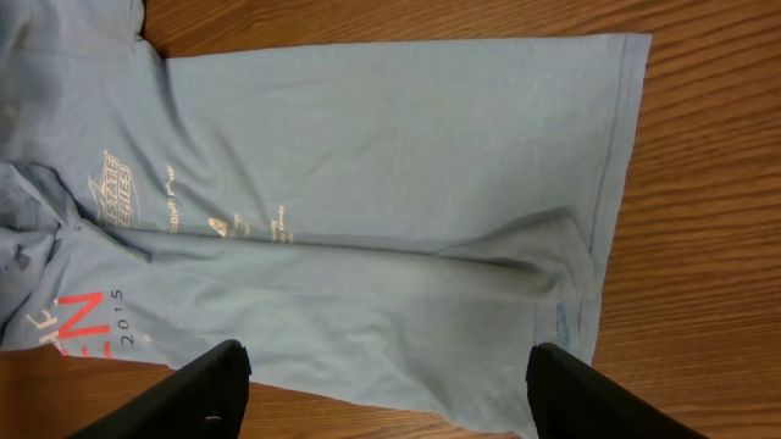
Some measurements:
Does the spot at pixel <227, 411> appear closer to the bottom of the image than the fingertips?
yes
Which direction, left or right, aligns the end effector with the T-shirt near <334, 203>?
left
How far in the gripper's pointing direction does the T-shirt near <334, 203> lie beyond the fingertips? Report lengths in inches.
9
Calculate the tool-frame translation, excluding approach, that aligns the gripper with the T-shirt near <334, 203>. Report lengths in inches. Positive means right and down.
[-2, 2]
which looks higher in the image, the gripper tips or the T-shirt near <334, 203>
the T-shirt near <334, 203>
